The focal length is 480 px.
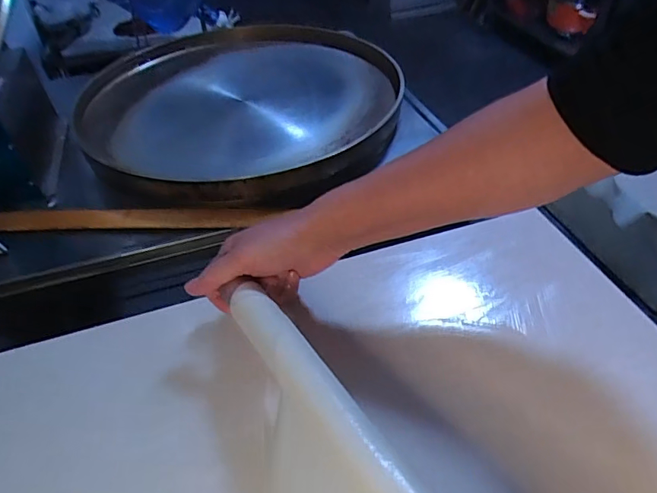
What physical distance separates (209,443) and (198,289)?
12.1cm

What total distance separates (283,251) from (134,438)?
18.4cm

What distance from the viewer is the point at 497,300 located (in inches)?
18.59

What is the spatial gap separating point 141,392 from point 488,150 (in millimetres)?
334

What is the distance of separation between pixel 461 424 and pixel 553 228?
0.246 metres

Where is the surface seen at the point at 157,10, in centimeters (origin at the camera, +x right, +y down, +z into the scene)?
(-51.8, -71.7, 146.9)

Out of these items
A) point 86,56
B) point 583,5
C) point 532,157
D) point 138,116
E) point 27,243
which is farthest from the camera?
point 583,5

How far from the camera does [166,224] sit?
676 mm

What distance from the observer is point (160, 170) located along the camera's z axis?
26.81 inches

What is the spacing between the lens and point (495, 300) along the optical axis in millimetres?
473

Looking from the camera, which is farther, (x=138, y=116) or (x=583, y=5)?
(x=583, y=5)

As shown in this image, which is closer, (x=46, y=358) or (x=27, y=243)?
(x=46, y=358)

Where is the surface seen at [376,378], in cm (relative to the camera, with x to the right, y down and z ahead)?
(3.9, 10.8, 39.6)

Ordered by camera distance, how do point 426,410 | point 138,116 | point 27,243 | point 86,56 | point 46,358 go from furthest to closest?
point 86,56
point 138,116
point 27,243
point 46,358
point 426,410

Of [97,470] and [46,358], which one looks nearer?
[97,470]

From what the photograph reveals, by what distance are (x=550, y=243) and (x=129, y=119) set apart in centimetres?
70.7

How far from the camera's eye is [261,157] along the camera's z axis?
0.743 meters

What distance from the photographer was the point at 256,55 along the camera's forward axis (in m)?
1.014

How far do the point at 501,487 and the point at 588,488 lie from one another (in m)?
0.060

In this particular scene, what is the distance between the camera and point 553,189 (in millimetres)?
362

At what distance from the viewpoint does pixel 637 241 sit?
1.424 meters

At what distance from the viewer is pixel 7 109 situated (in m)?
0.727

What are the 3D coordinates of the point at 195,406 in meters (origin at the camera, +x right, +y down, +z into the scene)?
(-0.107, 0.128, 0.388)
